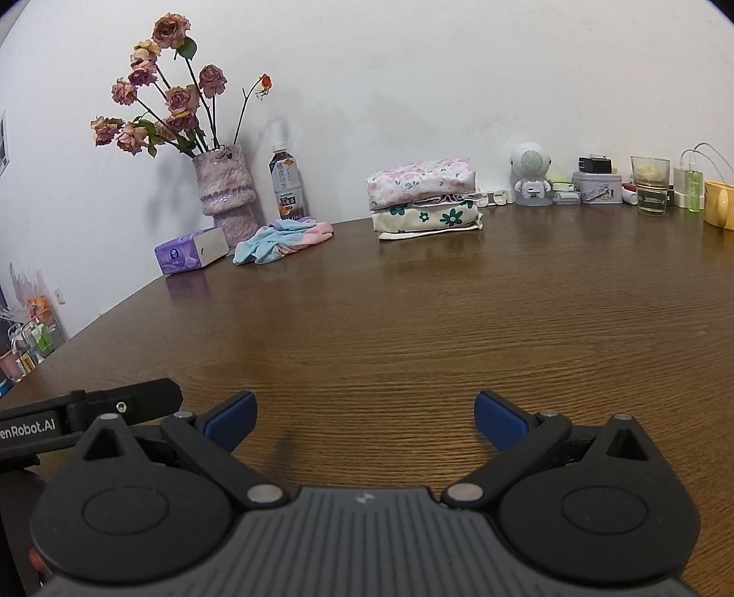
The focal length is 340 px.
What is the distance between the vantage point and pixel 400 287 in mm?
350

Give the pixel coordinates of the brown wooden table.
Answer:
(413, 330)

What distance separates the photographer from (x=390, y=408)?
192 millimetres

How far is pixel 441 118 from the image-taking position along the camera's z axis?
2.117 ft

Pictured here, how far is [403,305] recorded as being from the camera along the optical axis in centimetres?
31.1

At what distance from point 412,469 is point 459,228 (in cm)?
42.8

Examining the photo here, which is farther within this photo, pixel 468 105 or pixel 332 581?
pixel 468 105

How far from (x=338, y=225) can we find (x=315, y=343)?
1.675 ft

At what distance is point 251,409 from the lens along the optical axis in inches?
4.91

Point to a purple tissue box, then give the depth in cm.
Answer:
[190, 251], 61.6 cm

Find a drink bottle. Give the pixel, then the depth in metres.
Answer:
(286,183), 0.706 metres

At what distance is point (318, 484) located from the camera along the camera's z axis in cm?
14.9

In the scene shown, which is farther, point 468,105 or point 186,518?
point 468,105

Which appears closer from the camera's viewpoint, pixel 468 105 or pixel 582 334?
pixel 582 334

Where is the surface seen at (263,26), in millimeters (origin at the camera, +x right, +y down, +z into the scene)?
(-254, -695, 599)

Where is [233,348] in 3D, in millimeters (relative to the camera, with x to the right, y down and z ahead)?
(-122, 35, 296)

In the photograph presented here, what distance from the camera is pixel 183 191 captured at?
2.753 feet

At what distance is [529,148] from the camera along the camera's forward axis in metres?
0.58

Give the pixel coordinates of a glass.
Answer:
(651, 183)

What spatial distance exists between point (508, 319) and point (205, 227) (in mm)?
872

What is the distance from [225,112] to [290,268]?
549 mm
